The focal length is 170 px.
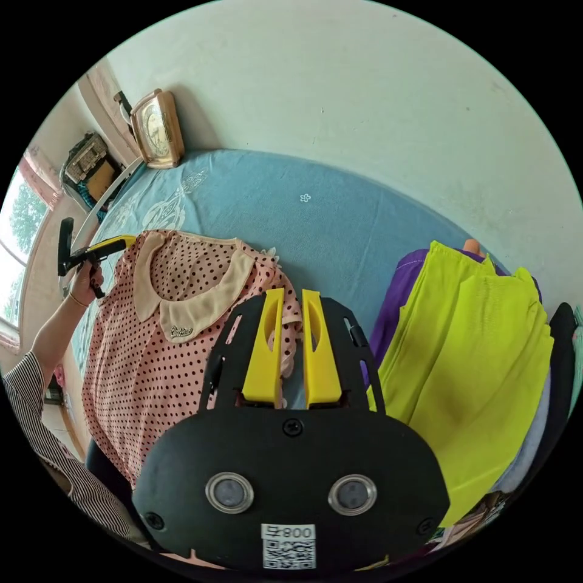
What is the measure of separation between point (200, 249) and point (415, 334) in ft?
1.428

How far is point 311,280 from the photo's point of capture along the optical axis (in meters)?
0.306

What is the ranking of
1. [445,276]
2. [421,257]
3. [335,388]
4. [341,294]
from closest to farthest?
[335,388], [445,276], [421,257], [341,294]

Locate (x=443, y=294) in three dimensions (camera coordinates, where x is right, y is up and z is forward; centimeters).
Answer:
(18.0, 0.4, 15.7)

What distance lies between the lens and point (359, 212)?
0.336 meters

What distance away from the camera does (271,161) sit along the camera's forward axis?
43.3cm

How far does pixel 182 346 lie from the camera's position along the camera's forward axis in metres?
0.289

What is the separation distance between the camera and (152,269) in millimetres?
356

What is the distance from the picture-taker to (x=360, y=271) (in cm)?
29.9

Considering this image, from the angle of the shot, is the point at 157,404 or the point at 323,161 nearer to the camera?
the point at 157,404

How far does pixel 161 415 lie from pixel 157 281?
0.316 metres

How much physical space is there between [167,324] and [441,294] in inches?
18.69

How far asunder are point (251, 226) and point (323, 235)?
0.164 metres

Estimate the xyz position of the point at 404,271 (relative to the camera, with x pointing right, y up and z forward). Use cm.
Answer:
(17.6, 4.2, 23.7)

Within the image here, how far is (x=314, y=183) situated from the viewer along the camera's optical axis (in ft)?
1.242

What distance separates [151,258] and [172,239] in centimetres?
7.8

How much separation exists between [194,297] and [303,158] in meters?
0.497

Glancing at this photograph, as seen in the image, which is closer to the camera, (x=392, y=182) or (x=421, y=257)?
(x=421, y=257)

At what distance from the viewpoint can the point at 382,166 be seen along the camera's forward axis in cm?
32.5

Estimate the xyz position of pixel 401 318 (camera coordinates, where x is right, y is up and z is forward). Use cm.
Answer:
(13.4, -2.6, 18.8)

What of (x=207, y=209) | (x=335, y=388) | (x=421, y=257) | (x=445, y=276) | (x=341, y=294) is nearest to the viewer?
(x=335, y=388)

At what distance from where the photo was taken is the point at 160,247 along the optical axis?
37.4 cm

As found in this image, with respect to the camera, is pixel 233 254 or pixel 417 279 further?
pixel 233 254
